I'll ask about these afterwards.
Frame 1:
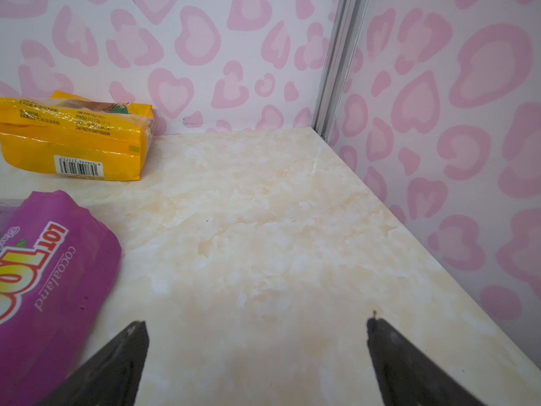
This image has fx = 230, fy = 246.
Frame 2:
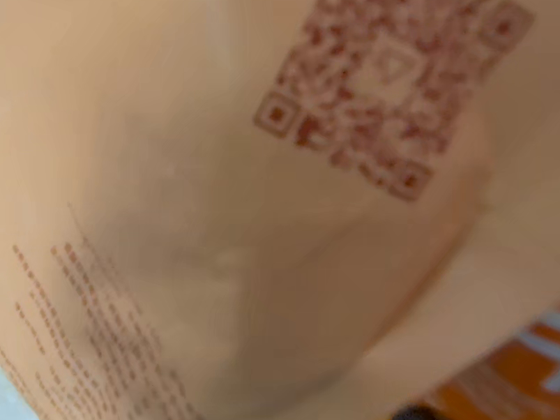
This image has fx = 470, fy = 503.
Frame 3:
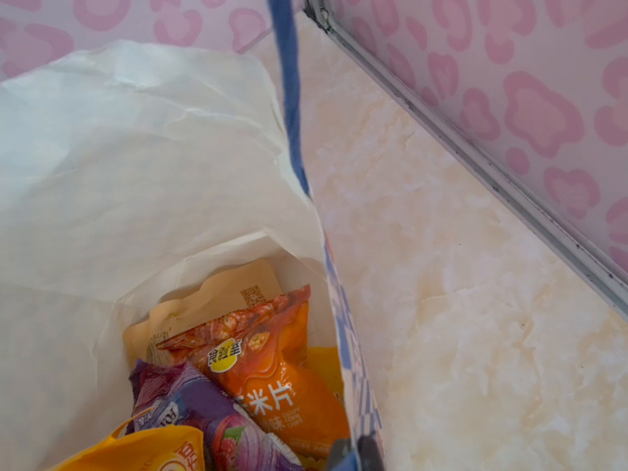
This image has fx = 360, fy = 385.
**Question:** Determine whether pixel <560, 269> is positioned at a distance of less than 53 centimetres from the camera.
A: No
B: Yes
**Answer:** B

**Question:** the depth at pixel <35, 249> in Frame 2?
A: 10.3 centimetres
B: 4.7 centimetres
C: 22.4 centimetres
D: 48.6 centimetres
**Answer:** A

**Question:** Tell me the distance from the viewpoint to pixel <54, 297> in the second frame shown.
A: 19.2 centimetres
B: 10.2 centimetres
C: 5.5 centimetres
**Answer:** B

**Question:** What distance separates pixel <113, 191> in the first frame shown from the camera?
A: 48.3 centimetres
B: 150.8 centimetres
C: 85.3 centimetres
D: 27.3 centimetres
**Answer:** D

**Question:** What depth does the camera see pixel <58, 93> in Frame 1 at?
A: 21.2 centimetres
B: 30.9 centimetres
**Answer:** B

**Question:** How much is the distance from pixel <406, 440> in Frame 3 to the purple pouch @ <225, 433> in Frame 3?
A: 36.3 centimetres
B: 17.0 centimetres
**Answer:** B

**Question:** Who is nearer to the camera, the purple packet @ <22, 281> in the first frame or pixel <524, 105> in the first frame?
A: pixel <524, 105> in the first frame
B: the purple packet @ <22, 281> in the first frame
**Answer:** B

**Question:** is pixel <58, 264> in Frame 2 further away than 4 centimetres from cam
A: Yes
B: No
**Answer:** A

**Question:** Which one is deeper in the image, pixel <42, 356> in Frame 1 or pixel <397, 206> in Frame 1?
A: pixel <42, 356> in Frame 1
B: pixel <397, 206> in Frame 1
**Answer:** B

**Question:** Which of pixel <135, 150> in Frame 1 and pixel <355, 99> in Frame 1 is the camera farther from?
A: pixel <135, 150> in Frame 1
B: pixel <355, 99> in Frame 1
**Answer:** B

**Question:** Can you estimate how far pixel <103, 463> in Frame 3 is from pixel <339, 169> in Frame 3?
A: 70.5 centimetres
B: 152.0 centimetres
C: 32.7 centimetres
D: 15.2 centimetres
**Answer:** C

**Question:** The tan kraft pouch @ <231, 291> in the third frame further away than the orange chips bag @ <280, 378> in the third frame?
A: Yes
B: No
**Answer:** A

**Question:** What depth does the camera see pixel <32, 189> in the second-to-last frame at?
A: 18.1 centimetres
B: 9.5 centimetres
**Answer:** B

